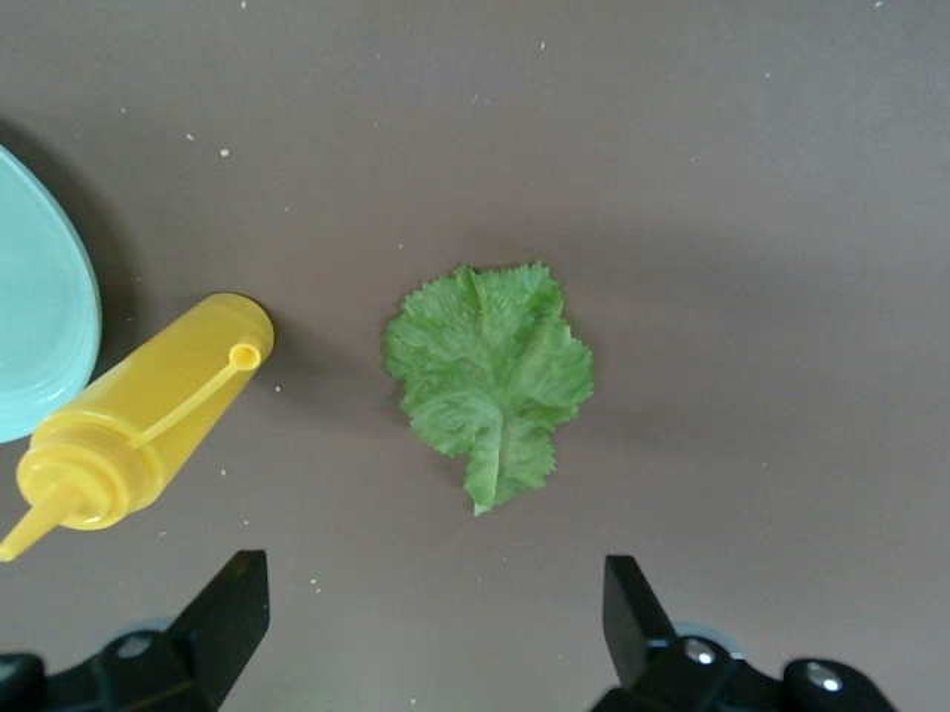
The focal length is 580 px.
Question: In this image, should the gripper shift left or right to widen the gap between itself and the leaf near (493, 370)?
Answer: left

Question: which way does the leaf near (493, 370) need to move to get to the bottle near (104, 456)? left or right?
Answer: left

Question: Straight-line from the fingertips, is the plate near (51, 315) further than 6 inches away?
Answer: yes

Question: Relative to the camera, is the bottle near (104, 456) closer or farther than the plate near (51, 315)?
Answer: closer

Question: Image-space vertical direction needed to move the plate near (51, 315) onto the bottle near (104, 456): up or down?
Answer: down

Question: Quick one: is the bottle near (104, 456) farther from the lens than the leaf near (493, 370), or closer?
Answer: closer

